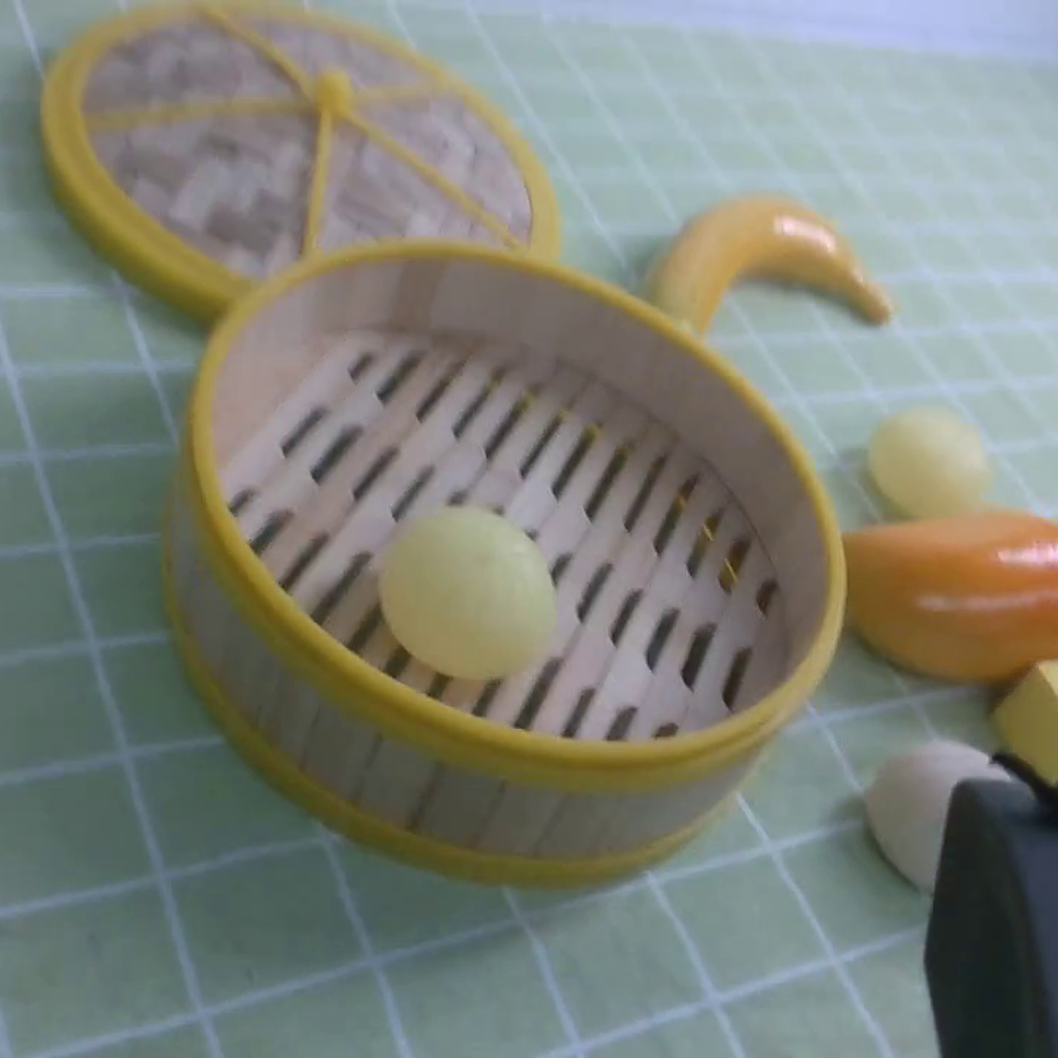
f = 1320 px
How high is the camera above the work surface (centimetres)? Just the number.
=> 34.3
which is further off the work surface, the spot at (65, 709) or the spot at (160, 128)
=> spot at (160, 128)
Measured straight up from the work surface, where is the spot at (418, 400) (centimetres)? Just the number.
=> 2.8
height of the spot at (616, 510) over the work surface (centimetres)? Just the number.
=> 2.9
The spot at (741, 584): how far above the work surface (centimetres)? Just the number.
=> 3.5
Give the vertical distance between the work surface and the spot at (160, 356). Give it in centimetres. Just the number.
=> 0.0
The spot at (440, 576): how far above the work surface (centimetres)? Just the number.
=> 5.7
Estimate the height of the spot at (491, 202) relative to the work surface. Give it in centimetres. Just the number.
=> 2.6
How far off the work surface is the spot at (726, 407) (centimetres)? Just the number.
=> 5.7
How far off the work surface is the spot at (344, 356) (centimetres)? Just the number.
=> 3.0
